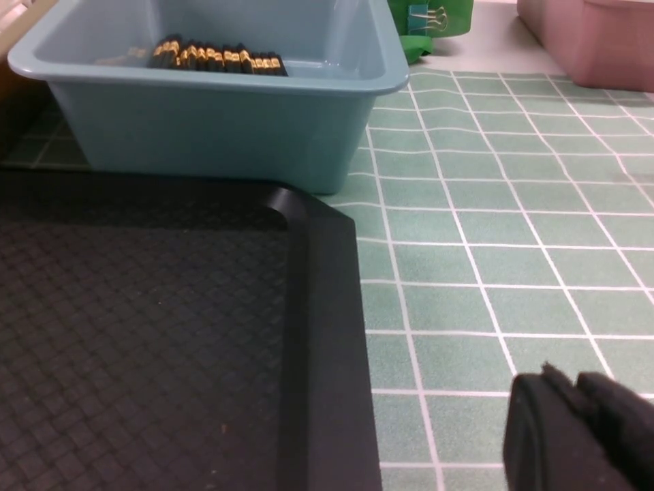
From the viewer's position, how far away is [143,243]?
360 mm

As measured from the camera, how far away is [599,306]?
0.345m

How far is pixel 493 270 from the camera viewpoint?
1.202ft

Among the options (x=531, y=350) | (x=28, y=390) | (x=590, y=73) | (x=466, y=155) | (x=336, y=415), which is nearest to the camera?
(x=336, y=415)

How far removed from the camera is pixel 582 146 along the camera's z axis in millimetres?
503

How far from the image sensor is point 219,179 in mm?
411

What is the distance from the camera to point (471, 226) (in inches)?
15.88

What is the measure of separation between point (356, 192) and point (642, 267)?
187 mm

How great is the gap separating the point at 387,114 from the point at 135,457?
37.0cm

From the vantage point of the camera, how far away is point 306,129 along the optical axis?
379mm

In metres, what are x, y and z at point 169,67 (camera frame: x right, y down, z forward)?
(-0.138, -0.156, 0.549)

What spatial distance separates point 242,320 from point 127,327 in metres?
0.056

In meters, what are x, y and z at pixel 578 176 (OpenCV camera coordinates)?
(0.188, -0.052, 0.464)

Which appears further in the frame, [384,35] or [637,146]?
[637,146]

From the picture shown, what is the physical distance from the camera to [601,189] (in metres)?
0.449

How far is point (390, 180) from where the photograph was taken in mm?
444

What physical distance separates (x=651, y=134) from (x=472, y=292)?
0.293 meters

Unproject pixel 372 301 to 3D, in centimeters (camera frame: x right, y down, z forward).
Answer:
(2.5, 3.1, 33.8)

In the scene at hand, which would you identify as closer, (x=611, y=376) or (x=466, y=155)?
(x=611, y=376)

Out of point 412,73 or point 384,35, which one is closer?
point 384,35

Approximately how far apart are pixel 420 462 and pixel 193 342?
0.120 metres

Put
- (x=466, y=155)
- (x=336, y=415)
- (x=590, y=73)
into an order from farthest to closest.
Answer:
(x=590, y=73)
(x=466, y=155)
(x=336, y=415)

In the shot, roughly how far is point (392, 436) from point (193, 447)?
85mm
